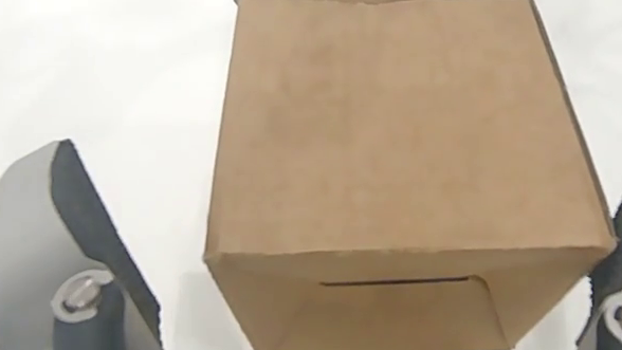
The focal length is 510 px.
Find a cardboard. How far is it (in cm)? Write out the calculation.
Position in the image: (408, 195)
Edges: (215, 159), (587, 153)
Size in pixels = sqrt((587 - 215)**2 + (159 - 153)**2) = 372 px
True size ~ 7.3 cm
Depth = focal length * true size / size in pixels = 510 * 7.3 / 372 = 10.0 cm
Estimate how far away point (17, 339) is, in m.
0.078
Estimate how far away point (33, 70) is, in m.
0.234
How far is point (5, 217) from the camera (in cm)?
8.3
